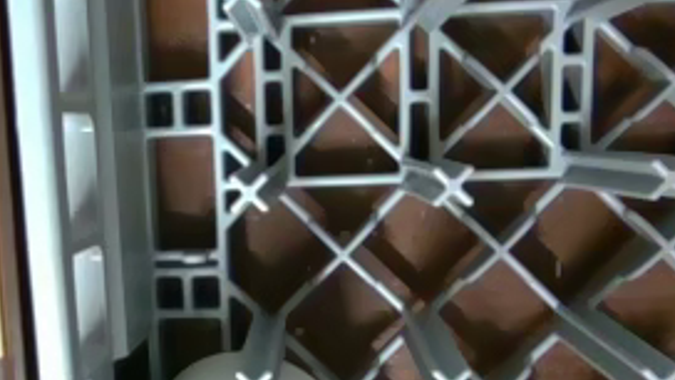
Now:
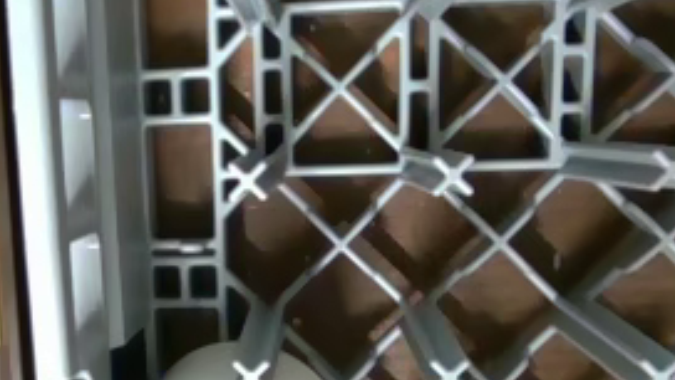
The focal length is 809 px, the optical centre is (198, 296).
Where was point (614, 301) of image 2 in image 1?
[615, 309]
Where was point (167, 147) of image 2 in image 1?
[169, 159]
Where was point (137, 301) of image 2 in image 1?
[140, 312]
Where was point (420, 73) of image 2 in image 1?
[420, 83]
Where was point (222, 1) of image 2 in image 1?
[222, 14]
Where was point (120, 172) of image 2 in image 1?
[122, 184]
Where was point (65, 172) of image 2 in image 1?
[68, 184]
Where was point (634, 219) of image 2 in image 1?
[634, 227]
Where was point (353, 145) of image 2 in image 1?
[354, 155]
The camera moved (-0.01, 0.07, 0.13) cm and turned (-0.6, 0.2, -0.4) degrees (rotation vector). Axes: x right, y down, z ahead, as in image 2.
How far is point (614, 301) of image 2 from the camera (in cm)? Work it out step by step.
Match in image 1: (615, 309)
Lens distortion: small
Corrected for the turn = (615, 309) rotated by (0.6, -0.2, 0.4) degrees = (611, 303)
Disparity in x = 611 - 614 = -3 px, too small to triangulate
Estimated depth ~ 29.0 cm
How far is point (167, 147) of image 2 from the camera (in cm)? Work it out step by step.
Match in image 1: (169, 159)
Lens distortion: small
Corrected for the turn = (169, 159) rotated by (0.6, -0.2, 0.4) degrees = (167, 150)
Disparity in y = 150 - 147 = 3 px, too small to triangulate
Estimated depth ~ 30.0 cm
